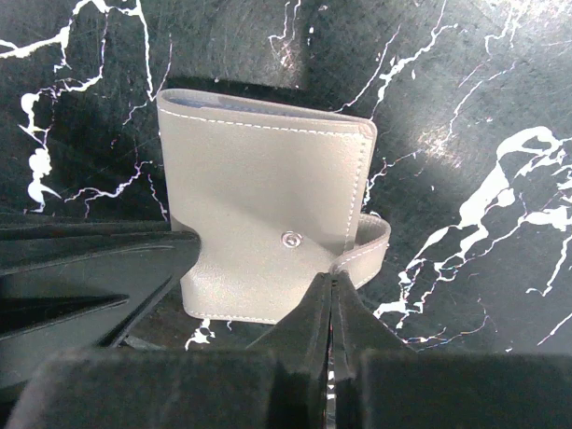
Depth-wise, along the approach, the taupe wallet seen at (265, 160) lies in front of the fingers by 3 cm.
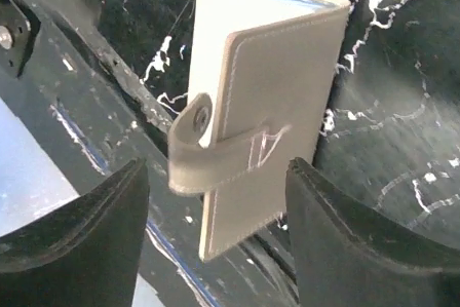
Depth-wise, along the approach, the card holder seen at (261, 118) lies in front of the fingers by 3 cm.
